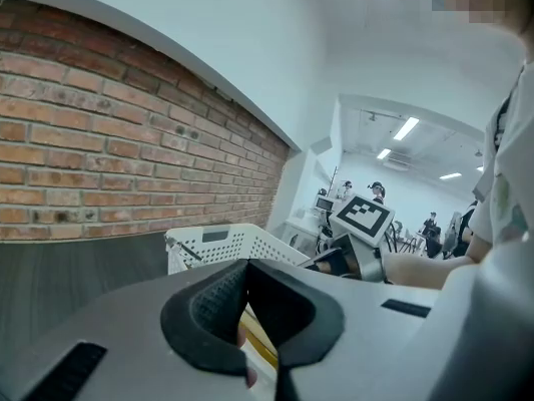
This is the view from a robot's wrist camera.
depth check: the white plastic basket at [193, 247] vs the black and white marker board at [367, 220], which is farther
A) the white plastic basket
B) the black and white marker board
A

